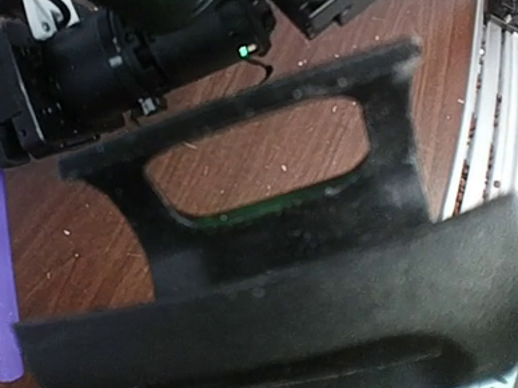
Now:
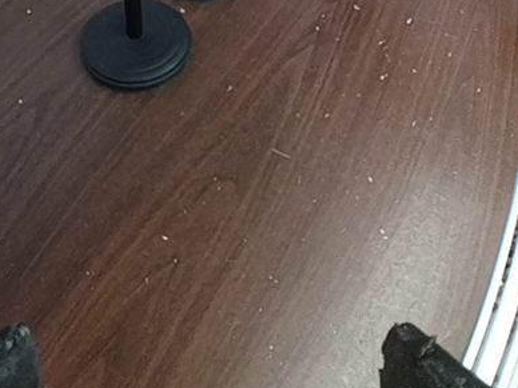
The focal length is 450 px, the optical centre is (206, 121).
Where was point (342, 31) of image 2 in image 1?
hidden
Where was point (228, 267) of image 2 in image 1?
[130, 261]
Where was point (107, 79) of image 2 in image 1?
hidden
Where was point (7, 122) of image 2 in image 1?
out of view
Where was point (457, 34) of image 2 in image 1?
[386, 17]
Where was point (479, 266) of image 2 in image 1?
hidden
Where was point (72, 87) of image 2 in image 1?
out of view
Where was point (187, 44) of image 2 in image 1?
hidden
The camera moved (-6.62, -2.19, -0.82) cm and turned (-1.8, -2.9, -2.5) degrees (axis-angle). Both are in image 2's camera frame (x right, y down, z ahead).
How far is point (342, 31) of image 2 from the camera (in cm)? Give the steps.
Same point in image 1: hidden, so can't triangulate
Depth by eye ≈ 48.6 cm
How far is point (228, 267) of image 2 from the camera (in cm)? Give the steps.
Same point in image 1: (130, 261)
Lens distortion: too large to triangulate
Depth by eye ≈ 35.7 cm
